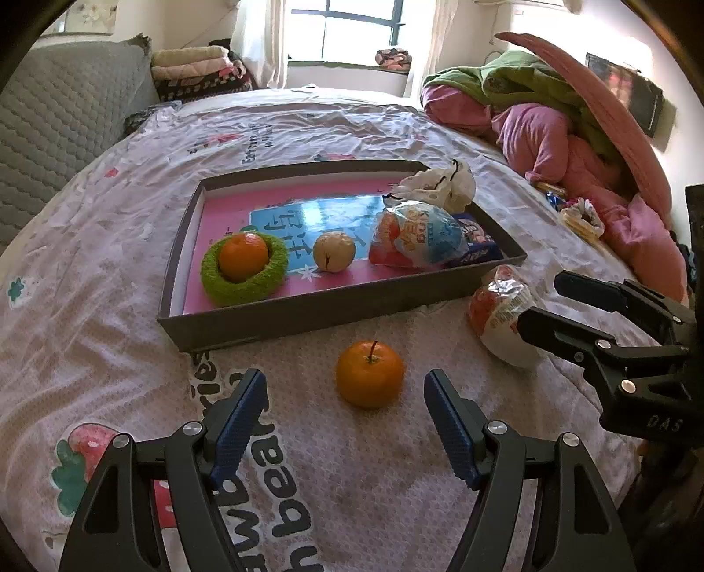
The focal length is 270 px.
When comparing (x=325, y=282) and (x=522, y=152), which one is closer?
(x=325, y=282)

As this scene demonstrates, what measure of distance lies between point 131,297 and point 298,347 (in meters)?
0.16

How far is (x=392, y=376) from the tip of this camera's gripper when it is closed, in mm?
28

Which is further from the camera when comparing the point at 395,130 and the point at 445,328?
the point at 395,130

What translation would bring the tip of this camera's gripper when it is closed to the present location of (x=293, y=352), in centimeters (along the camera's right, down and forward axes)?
(-3.6, -0.1, 4.4)

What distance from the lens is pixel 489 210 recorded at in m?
0.34

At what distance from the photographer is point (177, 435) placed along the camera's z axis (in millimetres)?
65

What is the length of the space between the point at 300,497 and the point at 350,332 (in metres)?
0.11

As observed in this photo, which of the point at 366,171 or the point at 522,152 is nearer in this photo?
the point at 366,171

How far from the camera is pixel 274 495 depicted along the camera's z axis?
0.11 meters

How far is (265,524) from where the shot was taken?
3.99 inches

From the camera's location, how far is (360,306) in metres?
0.18

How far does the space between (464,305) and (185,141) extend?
62.0 centimetres

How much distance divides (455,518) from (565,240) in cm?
42.3

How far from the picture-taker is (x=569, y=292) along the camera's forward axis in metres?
0.15

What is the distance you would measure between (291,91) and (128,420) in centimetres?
158.3

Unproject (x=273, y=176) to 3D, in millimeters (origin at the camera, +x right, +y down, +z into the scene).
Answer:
(-95, -160, 311)

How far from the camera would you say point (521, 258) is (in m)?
0.21

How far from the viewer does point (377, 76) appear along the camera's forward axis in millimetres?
2118

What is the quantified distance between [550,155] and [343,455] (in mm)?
727

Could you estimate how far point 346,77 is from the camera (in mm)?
2063

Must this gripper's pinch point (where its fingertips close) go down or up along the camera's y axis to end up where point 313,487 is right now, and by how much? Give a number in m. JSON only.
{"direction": "down", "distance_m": 0.063}

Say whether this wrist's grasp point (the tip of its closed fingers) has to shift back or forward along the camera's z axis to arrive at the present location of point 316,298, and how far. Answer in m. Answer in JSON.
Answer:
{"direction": "forward", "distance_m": 0.035}

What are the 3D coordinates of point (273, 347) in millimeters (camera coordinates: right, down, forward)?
(-50, 30, 175)

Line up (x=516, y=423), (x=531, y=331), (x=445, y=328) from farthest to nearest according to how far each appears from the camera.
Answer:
1. (x=445, y=328)
2. (x=516, y=423)
3. (x=531, y=331)

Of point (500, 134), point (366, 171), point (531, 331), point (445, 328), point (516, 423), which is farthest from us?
point (500, 134)

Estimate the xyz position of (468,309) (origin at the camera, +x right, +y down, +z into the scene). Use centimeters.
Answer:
(9.5, 0.6, 20.0)
